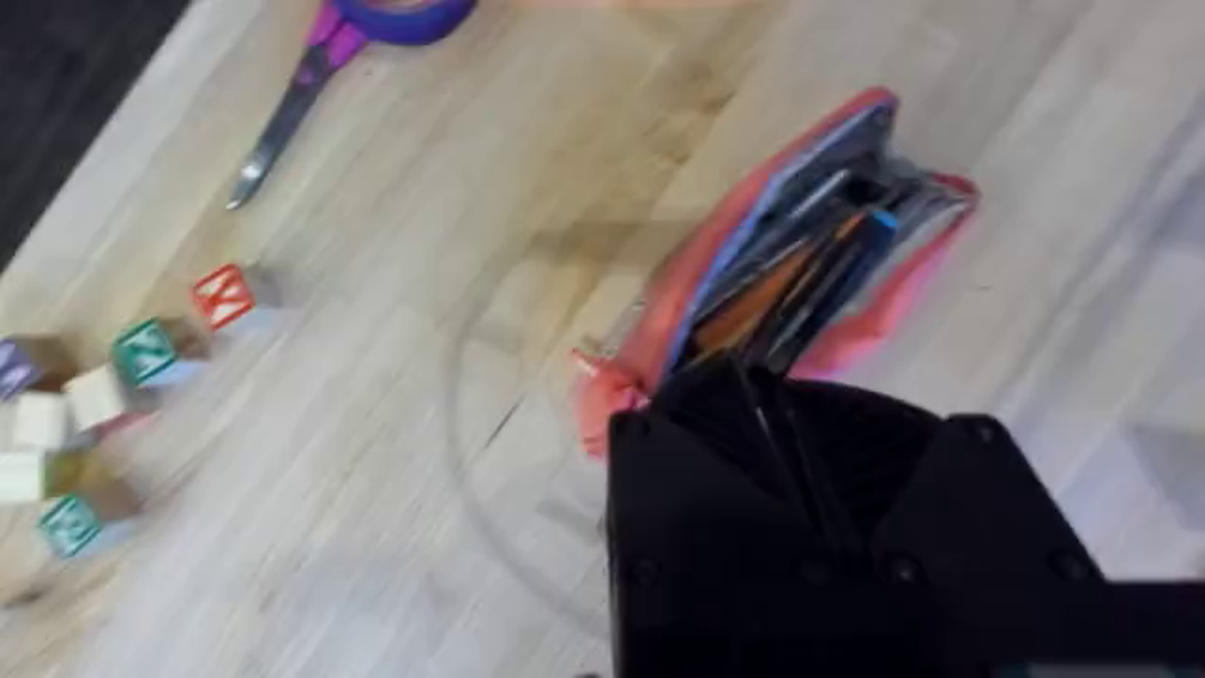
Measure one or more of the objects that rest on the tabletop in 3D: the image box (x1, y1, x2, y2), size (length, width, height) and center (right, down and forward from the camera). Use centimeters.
wooden letter block: [192, 264, 275, 333], [3.4, 3.3, 3.1], [-21.3, -2.2, 40.3] cm
wooden letter block: [113, 318, 203, 388], [4.1, 3.3, 3.0], [-26.0, 1.1, 40.4] cm
wooden letter block: [40, 460, 139, 559], [5.1, 3.7, 3.0], [-30.3, 10.0, 40.1] cm

